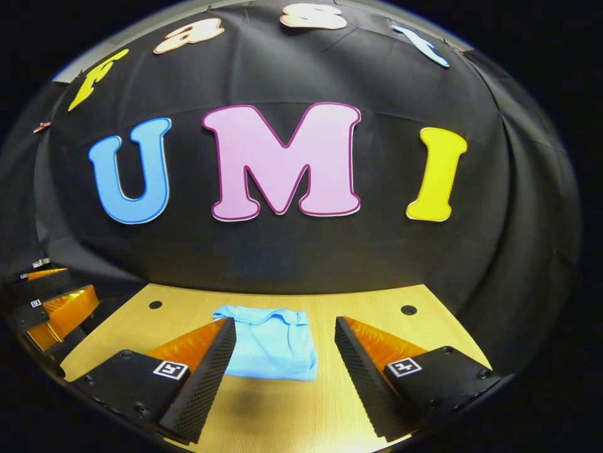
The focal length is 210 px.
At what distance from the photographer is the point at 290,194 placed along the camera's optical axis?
450 millimetres

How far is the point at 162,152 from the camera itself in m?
0.372

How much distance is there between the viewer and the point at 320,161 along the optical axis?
0.424 m

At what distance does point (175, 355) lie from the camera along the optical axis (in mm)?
72

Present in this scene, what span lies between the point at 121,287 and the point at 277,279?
695mm

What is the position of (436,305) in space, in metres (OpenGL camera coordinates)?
(0.451, -0.284, -0.504)

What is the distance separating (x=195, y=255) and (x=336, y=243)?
0.403 meters

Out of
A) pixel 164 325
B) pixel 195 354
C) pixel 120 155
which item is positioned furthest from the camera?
pixel 164 325

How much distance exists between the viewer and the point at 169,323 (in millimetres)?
444

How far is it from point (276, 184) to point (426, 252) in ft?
1.702

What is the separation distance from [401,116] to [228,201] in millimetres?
489

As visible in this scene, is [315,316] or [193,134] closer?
[193,134]

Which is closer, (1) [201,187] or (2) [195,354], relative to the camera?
(2) [195,354]

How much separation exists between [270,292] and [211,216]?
0.343 metres

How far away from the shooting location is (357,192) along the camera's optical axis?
0.461m

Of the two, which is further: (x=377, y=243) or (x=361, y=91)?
(x=377, y=243)

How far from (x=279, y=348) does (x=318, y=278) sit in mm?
266

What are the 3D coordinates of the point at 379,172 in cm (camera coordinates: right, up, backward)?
(18.9, 14.5, -44.3)

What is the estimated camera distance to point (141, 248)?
50.0 cm

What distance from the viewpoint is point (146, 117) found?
0.327 metres

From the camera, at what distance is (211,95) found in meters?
0.337

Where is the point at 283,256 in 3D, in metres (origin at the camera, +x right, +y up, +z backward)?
(-0.048, -0.092, -0.537)

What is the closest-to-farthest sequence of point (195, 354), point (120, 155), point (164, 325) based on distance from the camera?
point (195, 354) < point (120, 155) < point (164, 325)
